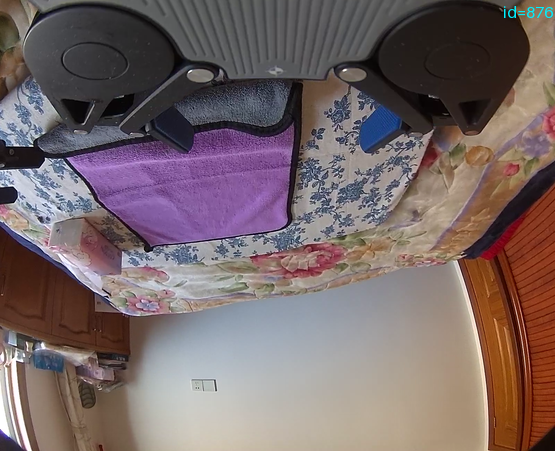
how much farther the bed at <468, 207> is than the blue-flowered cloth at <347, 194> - 97 mm.
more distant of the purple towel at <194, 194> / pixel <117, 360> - Pixel <117, 360>.
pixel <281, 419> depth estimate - 1203 mm.
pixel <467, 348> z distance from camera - 1227 mm.
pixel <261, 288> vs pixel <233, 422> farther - Pixel <233, 422>.
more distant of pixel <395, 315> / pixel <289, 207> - Pixel <395, 315>.
